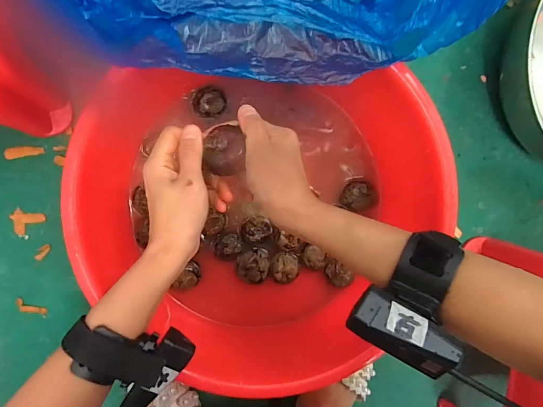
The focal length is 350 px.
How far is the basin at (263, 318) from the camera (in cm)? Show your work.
Edge pixels: (61, 231), (455, 231)
Physical size: about 46.1 cm
Apparent size = 455 - 61 = 394 px
Distance from the camera = focal length * physical size / apparent size = 350 * 46.1 / 394 = 41.0 cm
